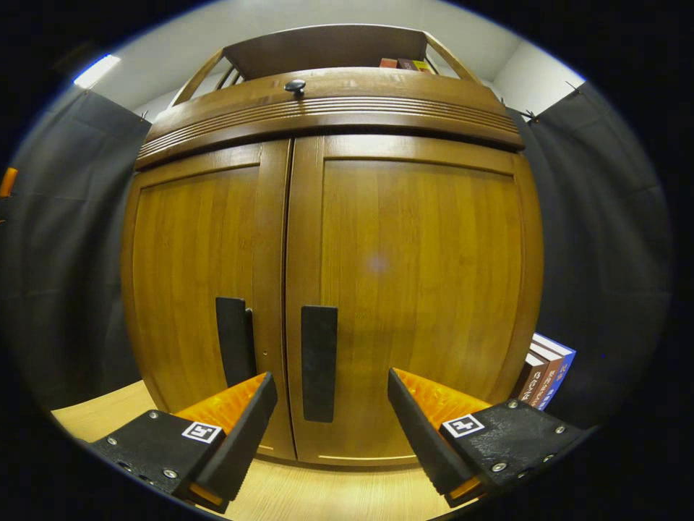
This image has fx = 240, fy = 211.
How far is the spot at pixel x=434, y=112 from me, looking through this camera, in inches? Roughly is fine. 8 in
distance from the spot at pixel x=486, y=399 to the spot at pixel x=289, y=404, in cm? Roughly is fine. 26 cm
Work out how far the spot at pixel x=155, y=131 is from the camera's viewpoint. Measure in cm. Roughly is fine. 23 cm
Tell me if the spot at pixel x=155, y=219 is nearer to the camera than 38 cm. yes
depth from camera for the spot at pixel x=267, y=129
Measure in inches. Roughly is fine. 9 in
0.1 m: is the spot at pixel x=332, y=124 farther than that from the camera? yes
